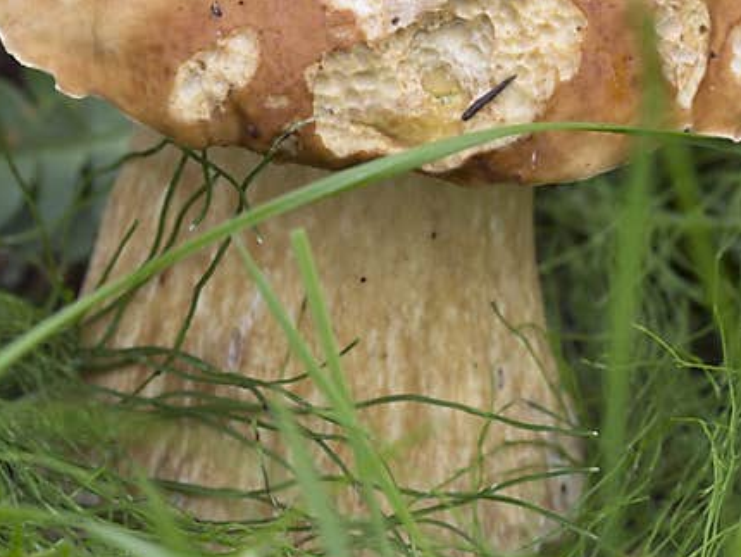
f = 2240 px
From the viewpoint of this photo, the mushroom stem is 15 inches away.
